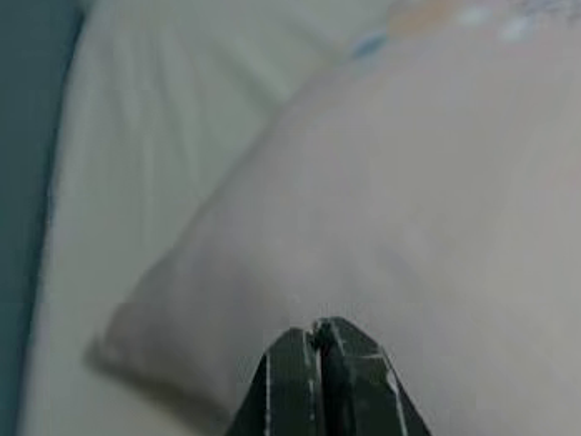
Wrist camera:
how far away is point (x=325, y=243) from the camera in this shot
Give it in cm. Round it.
Approximately 35 centimetres.
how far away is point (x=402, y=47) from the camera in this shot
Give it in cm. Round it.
Depth: 46 centimetres.
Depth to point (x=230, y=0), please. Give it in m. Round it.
Around 0.84 metres.
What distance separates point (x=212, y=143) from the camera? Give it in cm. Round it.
Approximately 66 centimetres.
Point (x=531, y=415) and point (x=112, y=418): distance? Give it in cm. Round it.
It's about 28 centimetres.
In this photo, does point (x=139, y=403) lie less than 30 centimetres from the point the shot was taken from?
no
